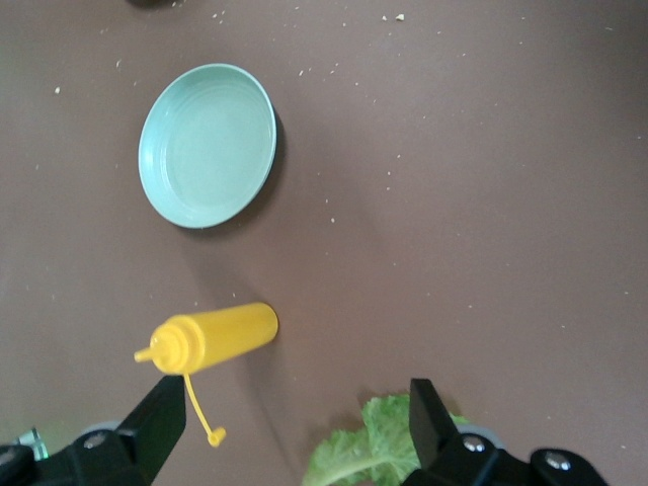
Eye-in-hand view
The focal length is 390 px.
If the robot picked up the yellow squeeze bottle at (189,343) and set it down at the mint-green plate at (208,142), would the object move farther from the camera or closer to the camera? Answer: farther
gripper left or right of the mint-green plate at (208,142)? Answer: right
In the image, is the yellow squeeze bottle at (189,343) up or down from the mint-green plate at (208,142)? Answer: down
To come in line with the gripper, should the yellow squeeze bottle at (189,343) be moved right or left in this photo? Answer: right
